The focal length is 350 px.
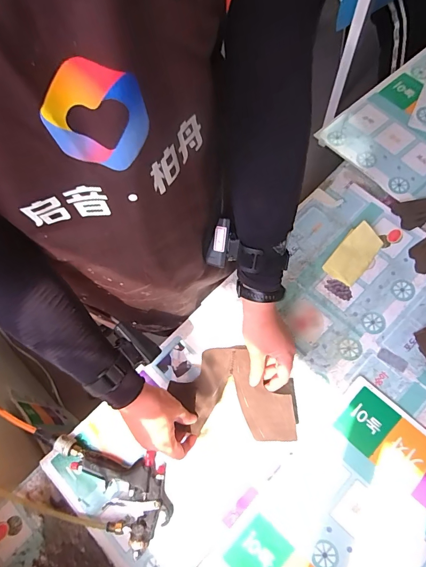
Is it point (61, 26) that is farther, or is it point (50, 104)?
point (50, 104)

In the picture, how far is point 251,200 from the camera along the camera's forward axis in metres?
0.429

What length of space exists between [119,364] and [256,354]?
194 millimetres

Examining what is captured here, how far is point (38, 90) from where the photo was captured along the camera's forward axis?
22.1cm

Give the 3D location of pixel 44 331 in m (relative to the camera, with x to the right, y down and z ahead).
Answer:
(-0.194, 0.056, 0.392)

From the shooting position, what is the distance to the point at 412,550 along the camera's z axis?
0.488 meters

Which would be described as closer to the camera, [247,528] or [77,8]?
[77,8]

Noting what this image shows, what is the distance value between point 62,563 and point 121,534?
10.1cm

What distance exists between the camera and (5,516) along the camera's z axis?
526 mm

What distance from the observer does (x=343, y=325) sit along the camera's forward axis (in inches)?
24.13

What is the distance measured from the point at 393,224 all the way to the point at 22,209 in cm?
64.0

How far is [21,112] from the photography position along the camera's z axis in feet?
0.747

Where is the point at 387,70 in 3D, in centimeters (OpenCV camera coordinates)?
(71.2, -86.5, 152.6)

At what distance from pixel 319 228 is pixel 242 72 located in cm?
37.5

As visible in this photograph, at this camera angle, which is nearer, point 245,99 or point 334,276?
point 245,99

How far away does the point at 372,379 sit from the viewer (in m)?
0.579

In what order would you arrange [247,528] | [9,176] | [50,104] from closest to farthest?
[50,104] < [9,176] < [247,528]

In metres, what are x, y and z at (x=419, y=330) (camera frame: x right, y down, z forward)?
(0.353, 0.082, 0.602)

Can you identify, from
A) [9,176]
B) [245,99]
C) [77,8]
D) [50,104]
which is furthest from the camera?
[245,99]

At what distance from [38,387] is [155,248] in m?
1.130

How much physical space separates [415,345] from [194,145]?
50.3 cm

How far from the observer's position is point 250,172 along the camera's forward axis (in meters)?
0.416

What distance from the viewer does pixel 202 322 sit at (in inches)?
24.83
